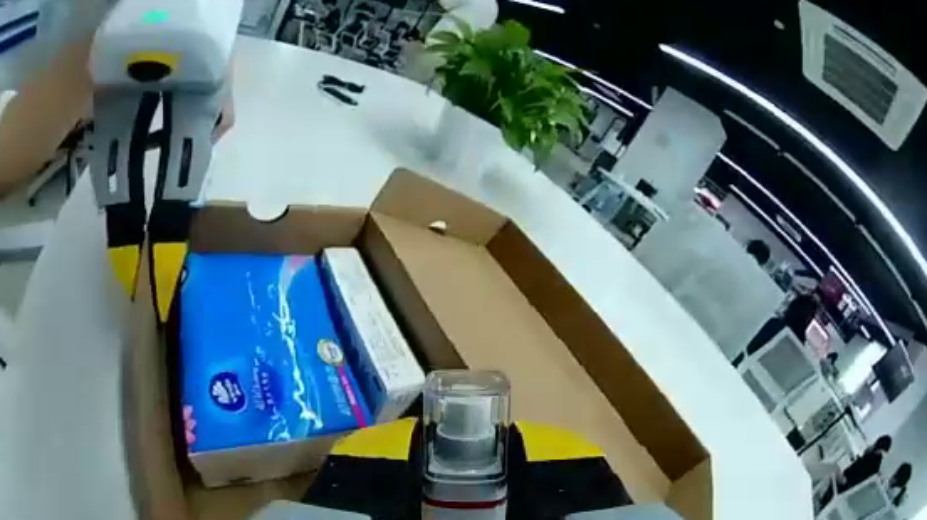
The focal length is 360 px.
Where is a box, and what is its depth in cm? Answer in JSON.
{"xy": [388, 374], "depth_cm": 18.2}
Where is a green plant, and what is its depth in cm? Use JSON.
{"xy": [489, 72], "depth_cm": 56.8}
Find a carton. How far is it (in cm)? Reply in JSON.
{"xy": [476, 299], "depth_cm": 25.3}
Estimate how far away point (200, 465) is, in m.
0.11
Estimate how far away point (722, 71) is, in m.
2.42
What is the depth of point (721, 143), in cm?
364.0
